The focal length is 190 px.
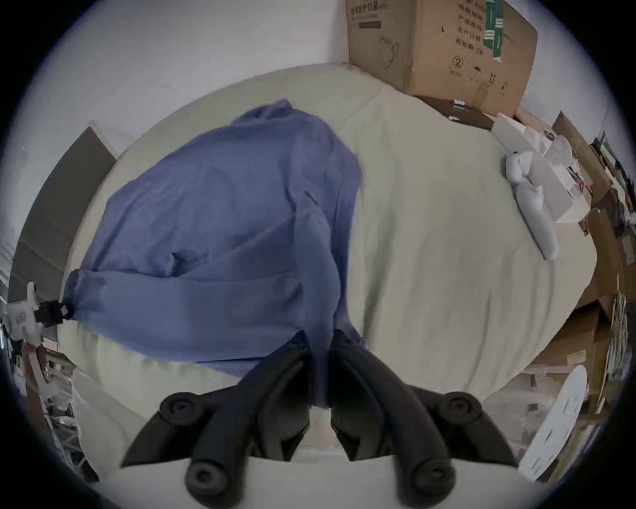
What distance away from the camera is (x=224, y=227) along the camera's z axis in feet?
0.630

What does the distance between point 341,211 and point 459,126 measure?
1.227 feet

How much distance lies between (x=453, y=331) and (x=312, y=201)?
0.190 metres

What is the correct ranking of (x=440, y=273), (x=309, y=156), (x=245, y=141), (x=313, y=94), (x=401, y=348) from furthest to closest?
1. (x=313, y=94)
2. (x=245, y=141)
3. (x=309, y=156)
4. (x=440, y=273)
5. (x=401, y=348)

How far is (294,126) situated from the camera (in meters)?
0.251

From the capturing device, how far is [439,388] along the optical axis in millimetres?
111

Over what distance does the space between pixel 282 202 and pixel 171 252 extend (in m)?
0.151

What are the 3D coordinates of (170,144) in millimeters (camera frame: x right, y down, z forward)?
(-416, -313, 364)

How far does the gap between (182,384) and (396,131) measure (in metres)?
0.453

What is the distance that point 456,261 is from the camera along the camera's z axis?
15.6 centimetres

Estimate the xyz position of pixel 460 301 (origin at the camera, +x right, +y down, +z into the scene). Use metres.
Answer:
(0.133, 0.044, 0.140)

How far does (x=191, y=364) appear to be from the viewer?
142 mm

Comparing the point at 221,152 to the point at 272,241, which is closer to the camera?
the point at 272,241

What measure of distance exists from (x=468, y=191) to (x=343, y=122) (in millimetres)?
229

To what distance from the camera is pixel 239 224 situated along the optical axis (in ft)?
0.632

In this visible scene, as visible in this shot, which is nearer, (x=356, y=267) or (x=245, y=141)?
(x=356, y=267)

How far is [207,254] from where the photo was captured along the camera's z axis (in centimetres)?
18.3

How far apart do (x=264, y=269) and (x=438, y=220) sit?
0.624 feet

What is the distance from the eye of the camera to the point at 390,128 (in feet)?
0.844

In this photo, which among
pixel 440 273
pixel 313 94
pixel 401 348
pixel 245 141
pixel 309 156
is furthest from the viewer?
pixel 313 94

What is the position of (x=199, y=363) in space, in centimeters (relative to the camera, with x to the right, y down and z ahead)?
(-11.8, 10.8, 14.3)

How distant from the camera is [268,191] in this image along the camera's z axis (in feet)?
0.677

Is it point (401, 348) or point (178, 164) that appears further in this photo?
point (178, 164)
